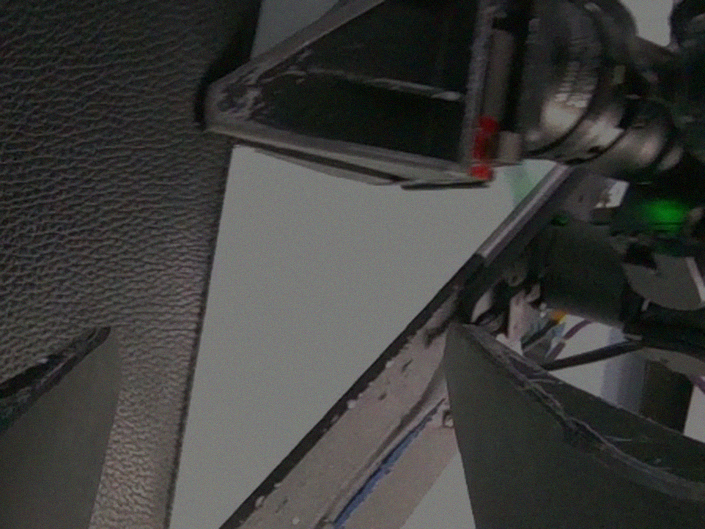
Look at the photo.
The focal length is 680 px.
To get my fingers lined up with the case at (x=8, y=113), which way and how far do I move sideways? left: 66mm
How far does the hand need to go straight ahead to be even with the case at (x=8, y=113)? approx. 51mm
